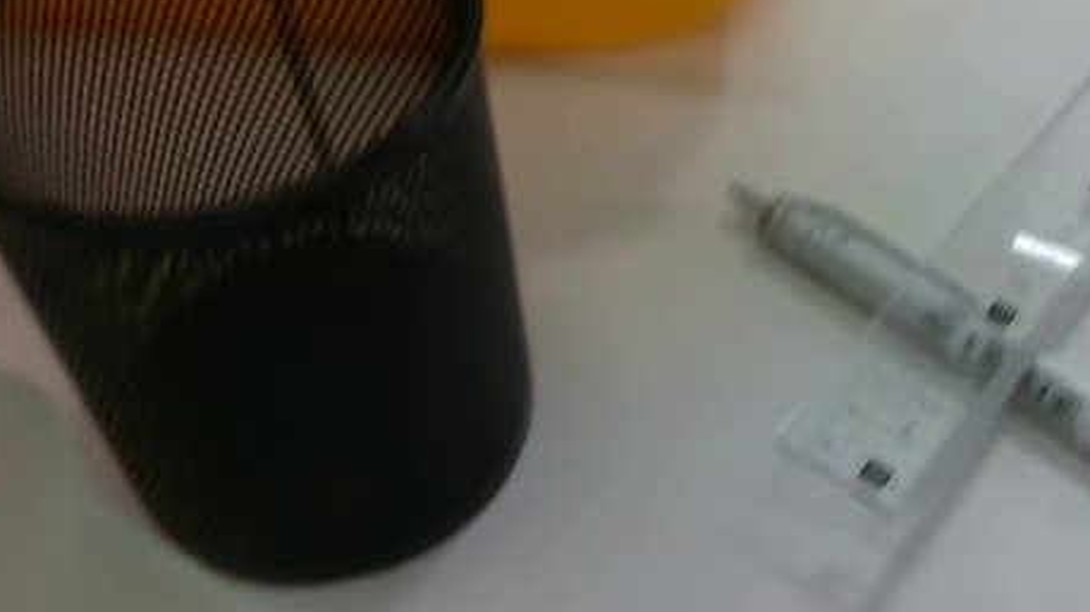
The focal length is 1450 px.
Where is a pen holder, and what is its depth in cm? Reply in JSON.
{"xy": [209, 115], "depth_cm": 26.7}
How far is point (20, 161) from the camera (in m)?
0.229
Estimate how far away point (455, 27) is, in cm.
23.1
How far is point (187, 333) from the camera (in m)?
0.212
